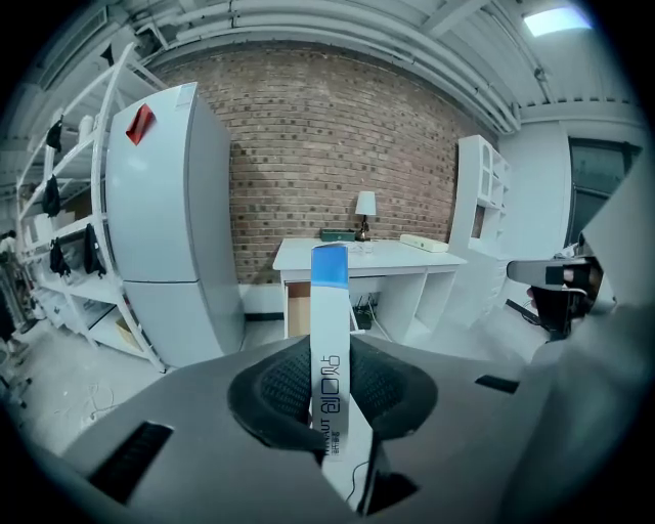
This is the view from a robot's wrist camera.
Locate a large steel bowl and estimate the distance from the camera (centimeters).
No large steel bowl visible

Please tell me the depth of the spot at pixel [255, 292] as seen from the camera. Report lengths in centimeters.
128.9 centimetres

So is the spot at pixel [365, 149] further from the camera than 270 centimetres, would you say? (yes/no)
No

